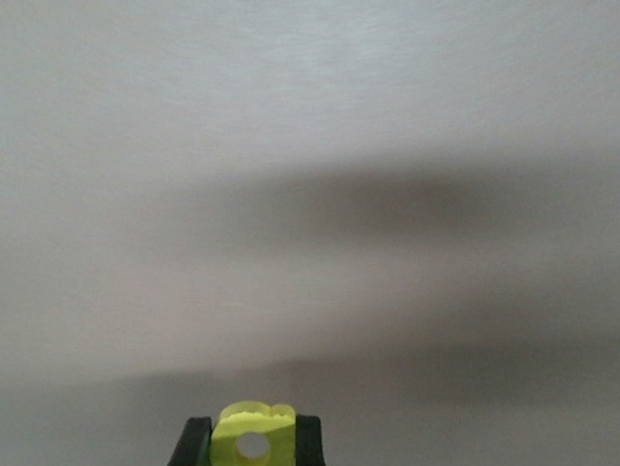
Q1. what depth is pixel [486, 177] at
A1. Approximately 18.1 centimetres

Q2. what depth is pixel [158, 198] at
A2. Approximately 19.4 centimetres

Q3. what depth is pixel [583, 119] at
A3. Approximately 17.4 centimetres

Q4. what depth is pixel [32, 206] at
A4. Approximately 20.0 centimetres

Q5. what depth is pixel [180, 226] at
A5. Approximately 19.6 centimetres

Q6. what depth is pixel [599, 139] at
A6. Approximately 17.5 centimetres

Q7. What is the distance between pixel [398, 221] and pixel [583, 119], measured point to point?
A7. Approximately 6.7 centimetres

Q8. Need depth of pixel [398, 221] from the camera.
A8. Approximately 18.7 centimetres

